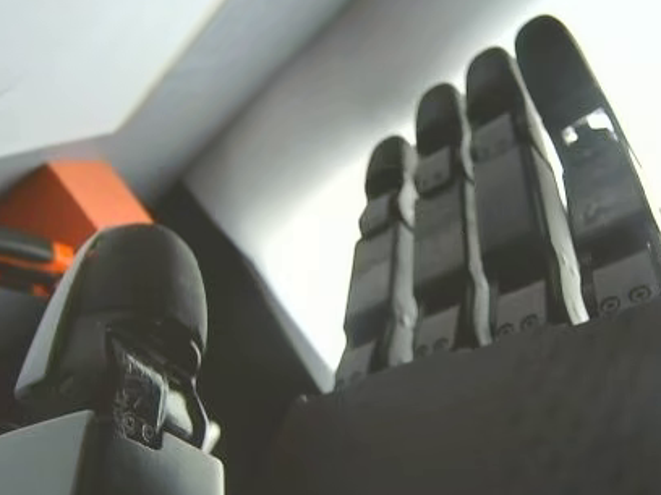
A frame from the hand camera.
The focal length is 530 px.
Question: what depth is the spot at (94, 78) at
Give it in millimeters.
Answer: About 327 mm from the camera.

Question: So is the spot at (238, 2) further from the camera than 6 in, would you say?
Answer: Yes.

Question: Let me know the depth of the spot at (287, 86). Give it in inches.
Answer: 21.6 in from the camera.

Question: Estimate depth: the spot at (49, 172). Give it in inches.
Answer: The camera is 15.5 in from the spot at (49, 172).

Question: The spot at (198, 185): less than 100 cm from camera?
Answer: Yes.

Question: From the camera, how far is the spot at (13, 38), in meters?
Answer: About 0.251 m from the camera.

